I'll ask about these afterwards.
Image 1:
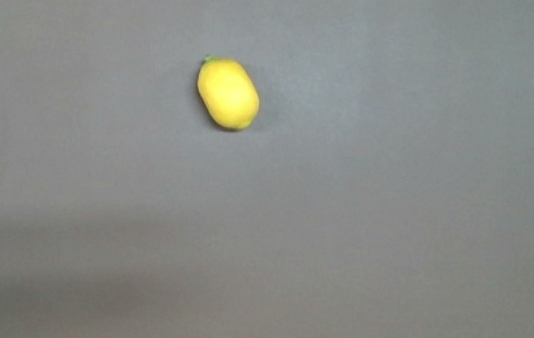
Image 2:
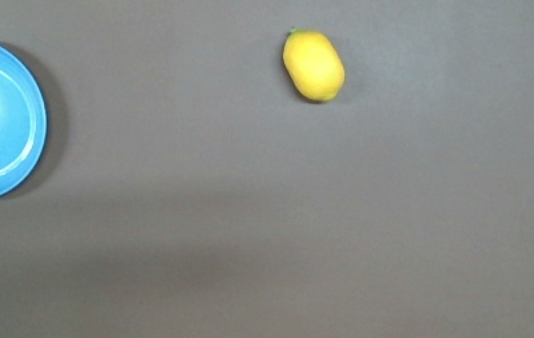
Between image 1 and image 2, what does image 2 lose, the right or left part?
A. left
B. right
B
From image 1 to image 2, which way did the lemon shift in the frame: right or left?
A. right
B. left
A
